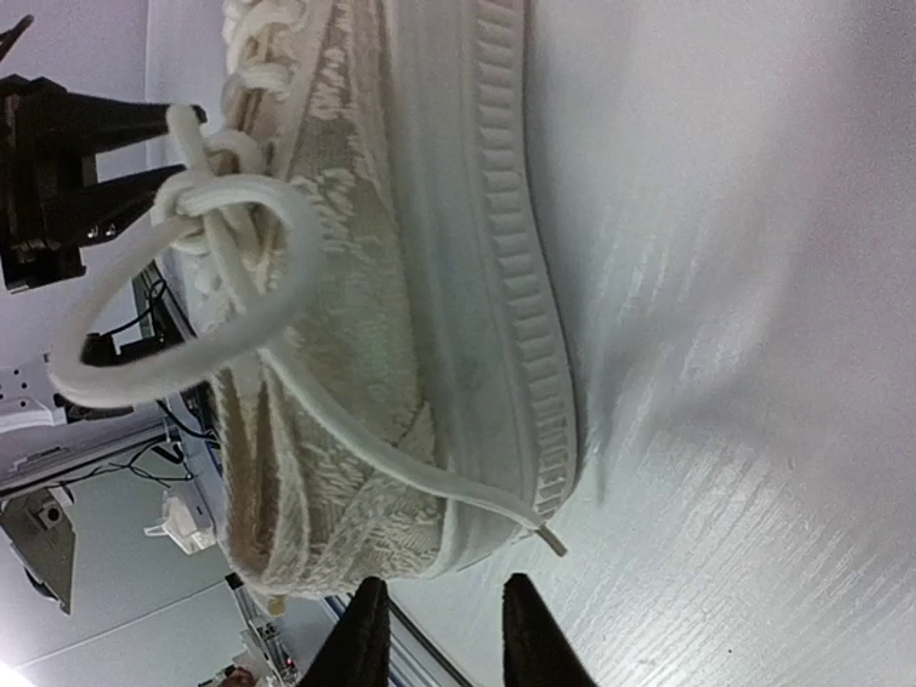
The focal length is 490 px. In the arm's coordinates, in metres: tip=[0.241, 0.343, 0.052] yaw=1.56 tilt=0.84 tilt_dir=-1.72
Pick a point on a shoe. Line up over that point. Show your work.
Shoe: at (379, 354)
Going straight down, the gripper lands at: (602, 483)
Gap right in the image ≈ -0.022 m
Gap up in the image ≈ 0.047 m
Image right, in the arm's axes = (cos(yaw), sin(yaw)) = (cos(1.56), sin(1.56)) = (0.011, 1.000)
Image up, in the arm's axes = (-sin(yaw), cos(yaw)) = (-1.000, 0.011)
Move = gap right × image right + gap up × image up = -0.022 × (0.011, 1.000) + 0.047 × (-1.000, 0.011) = (-0.047, -0.021) m
Goal = tip + move = (0.241, 0.343) + (-0.047, -0.021) = (0.194, 0.322) m
Distance to move = √((-0.047)² + (-0.021)²) = 0.051 m
Lined up before moving (within 0.02 m)? 0.051 ≥ 0.02, so no
